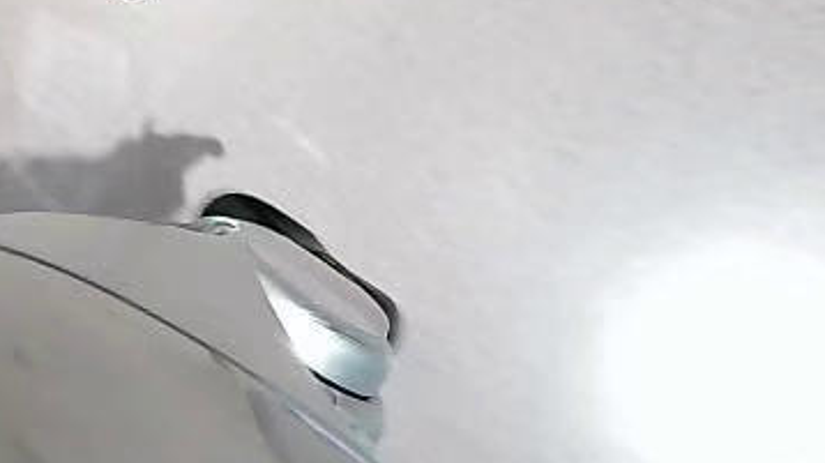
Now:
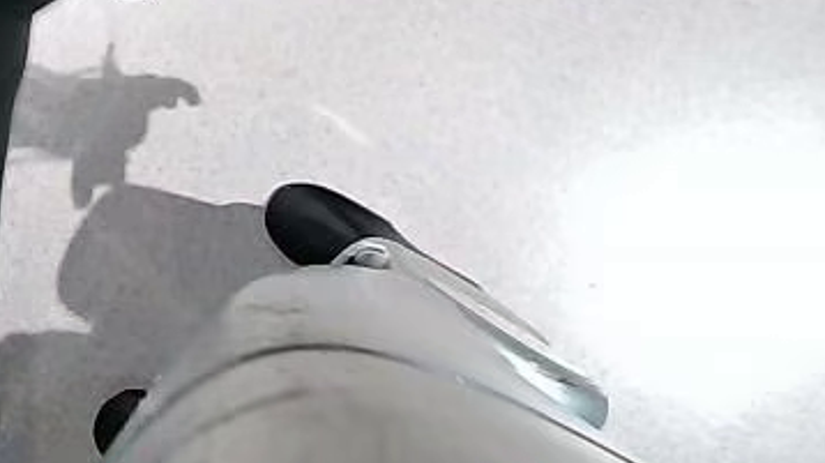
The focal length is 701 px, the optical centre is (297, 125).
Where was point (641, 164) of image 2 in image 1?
[641, 242]
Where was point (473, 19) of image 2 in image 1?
[482, 89]
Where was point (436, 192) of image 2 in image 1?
[436, 256]
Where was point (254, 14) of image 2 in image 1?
[273, 73]
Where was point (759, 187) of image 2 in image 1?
[760, 273]
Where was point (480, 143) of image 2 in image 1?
[482, 211]
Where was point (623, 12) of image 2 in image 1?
[628, 91]
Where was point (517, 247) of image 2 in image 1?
[513, 317]
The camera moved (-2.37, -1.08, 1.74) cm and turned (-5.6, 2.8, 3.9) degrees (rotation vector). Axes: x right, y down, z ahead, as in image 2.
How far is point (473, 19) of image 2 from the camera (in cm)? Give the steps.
In image 1: (482, 89)
Lens distortion: small
Without the rotation = (482, 89) rotated by (5.6, -2.8, -3.9) degrees = (442, 9)
Parallax in x = 442 - 473 = -31 px
Pixels from centre = 442 - 297 = 145 px
Depth = (focal length · move right - pixels from centre · move ahead) / parallax = (701 · (-2.37) - 145 · 1.74) / (-31) = (-1661.37 - 252.3) / (-31) = -1913.67 / (-31) = 61.7 cm
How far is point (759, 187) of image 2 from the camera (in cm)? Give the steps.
In image 1: (760, 273)
Lens distortion: small
Without the rotation = (760, 273) rotated by (5.6, -2.8, -3.9) degrees = (713, 170)
Parallax in x = 713 - 759 = -46 px
Pixels from centre = 713 - 297 = 416 px
Depth = (focal length · move right - pixels from centre · move ahead) / parallax = (701 · (-2.37) - 416 · 1.74) / (-46) = (-1661.37 - 723.84) / (-46) = -2385.21 / (-46) = 51.9 cm
